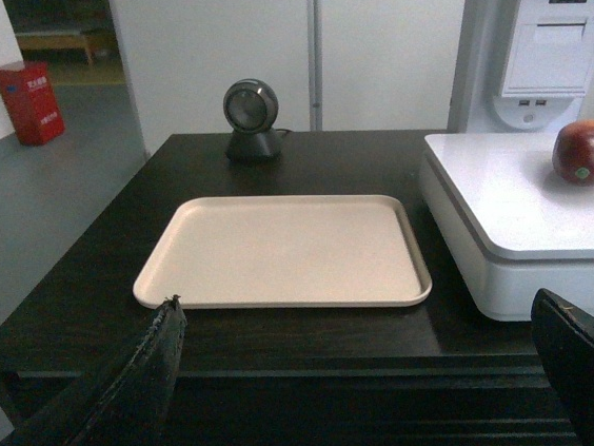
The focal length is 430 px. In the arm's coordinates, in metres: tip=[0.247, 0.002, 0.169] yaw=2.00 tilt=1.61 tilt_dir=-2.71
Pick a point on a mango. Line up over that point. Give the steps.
Mango: pixel (589, 153)
Where the gripper would land: below the picture
Offset right in the picture: about 0.252 m
Offset up in the picture: about 0.307 m
Picture right, in the arm's axes = (cos(yaw), sin(yaw)) = (cos(2.00), sin(2.00)) = (-0.416, 0.909)
Picture up, in the arm's axes = (-sin(yaw), cos(yaw)) = (-0.909, -0.416)
Move = offset right * picture right + offset up * picture up = 0.252 * (-0.416, 0.909) + 0.307 * (-0.909, -0.416) = (-0.384, 0.101) m
New position = tip + move = (0.247, 0.002) + (-0.384, 0.101) = (-0.137, 0.103) m
Length of the move = sqrt((-0.384)^2 + 0.101^2) = 0.397 m
Lined up before the move (within 0.02 m)? 0.397 >= 0.02, so no
